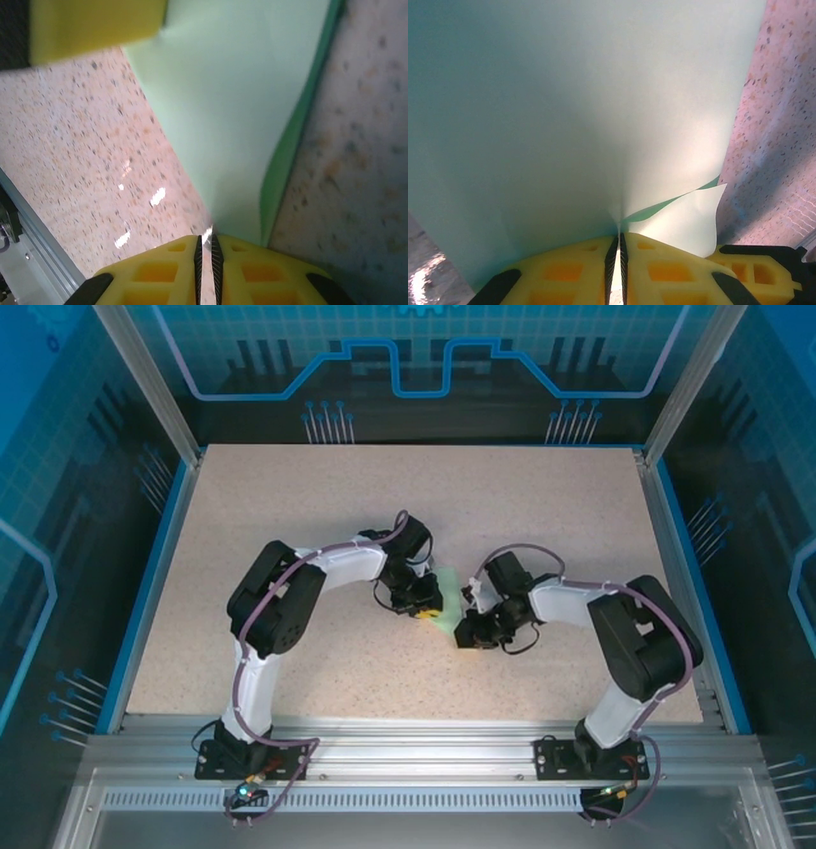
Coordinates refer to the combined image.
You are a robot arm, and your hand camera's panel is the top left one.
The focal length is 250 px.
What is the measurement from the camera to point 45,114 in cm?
16.3

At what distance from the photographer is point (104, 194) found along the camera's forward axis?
0.142 metres

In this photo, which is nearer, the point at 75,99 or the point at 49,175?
the point at 75,99

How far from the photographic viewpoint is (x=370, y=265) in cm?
6.0

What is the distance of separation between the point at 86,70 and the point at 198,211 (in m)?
0.083

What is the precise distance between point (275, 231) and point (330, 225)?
0.017 m

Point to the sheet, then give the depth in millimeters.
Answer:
(235, 95), 69 millimeters

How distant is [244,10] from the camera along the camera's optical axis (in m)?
0.060

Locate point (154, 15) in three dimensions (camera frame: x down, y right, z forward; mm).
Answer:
(-39, -14, 68)

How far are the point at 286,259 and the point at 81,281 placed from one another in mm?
233

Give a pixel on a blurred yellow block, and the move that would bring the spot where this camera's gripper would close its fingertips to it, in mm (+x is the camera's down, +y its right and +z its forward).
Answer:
[95, 25], offset (-63, -25, -40)

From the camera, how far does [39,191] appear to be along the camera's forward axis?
0.228 m

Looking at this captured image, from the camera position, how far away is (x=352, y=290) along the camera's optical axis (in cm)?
6.5

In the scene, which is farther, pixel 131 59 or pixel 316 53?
pixel 131 59

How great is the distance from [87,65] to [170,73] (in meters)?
0.054

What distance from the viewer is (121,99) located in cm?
10.5

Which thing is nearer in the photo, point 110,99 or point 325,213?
point 325,213

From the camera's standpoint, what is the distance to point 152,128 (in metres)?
0.097

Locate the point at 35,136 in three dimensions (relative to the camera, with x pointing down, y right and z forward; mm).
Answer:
(-14, -129, 188)
